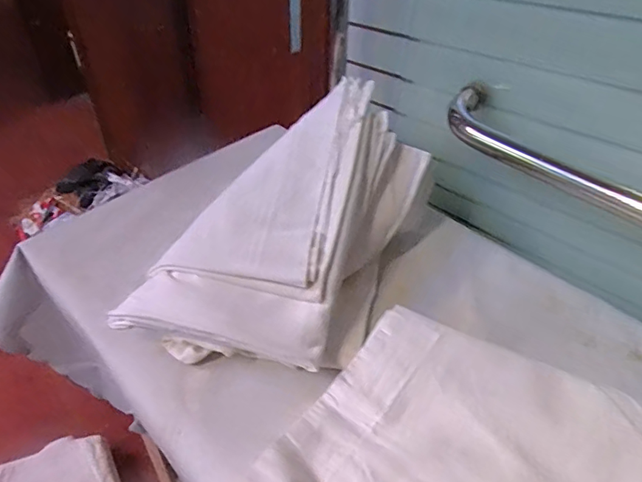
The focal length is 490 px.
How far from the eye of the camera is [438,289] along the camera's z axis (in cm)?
47.5

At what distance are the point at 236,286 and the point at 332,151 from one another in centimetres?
15.9

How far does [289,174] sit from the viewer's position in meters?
0.45

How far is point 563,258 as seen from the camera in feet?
1.92

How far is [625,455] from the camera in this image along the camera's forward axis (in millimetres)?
353

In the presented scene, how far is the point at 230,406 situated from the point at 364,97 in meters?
0.32

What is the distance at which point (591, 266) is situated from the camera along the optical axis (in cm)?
57.2

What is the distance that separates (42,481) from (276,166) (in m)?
0.80

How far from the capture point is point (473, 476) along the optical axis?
0.34 metres

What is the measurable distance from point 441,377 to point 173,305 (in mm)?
217

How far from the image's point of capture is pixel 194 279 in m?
0.39

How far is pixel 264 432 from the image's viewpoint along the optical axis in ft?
1.22

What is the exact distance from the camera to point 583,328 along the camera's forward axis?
45.4 centimetres

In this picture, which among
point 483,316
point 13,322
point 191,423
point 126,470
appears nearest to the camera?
point 191,423

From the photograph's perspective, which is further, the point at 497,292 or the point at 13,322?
the point at 13,322

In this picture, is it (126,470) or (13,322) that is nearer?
(13,322)

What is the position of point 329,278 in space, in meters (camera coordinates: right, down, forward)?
(0.006, 0.031, 0.404)

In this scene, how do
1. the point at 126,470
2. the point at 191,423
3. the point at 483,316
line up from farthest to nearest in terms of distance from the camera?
the point at 126,470
the point at 483,316
the point at 191,423

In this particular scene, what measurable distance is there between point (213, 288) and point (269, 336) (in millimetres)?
60

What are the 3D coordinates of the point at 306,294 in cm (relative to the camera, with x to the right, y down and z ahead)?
(-1.2, 4.3, 39.7)

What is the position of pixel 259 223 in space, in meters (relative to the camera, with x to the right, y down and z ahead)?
(-0.053, -0.016, 0.420)

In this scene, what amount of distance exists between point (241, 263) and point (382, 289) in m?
0.15
